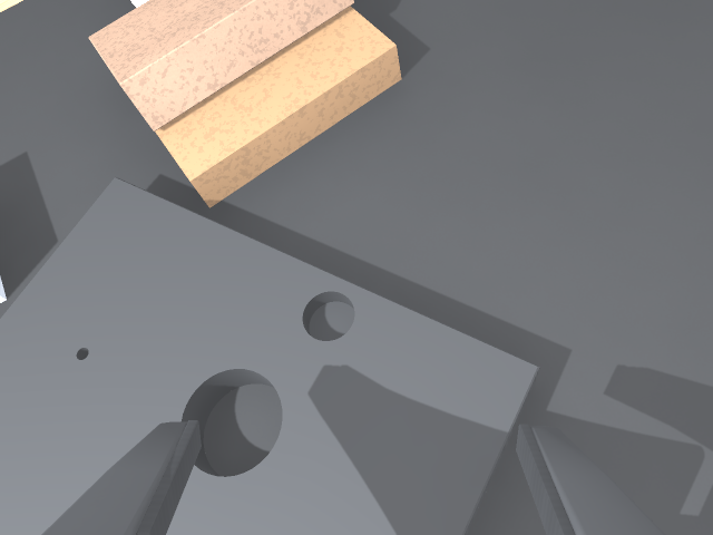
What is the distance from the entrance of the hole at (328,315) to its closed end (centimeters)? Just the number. 0.8
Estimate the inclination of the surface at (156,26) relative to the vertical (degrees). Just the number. 73
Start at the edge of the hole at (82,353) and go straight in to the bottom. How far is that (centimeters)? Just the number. 0.5
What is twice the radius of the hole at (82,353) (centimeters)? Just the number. 0.4
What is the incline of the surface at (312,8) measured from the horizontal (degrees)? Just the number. 73
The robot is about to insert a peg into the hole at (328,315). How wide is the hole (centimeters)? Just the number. 1.7
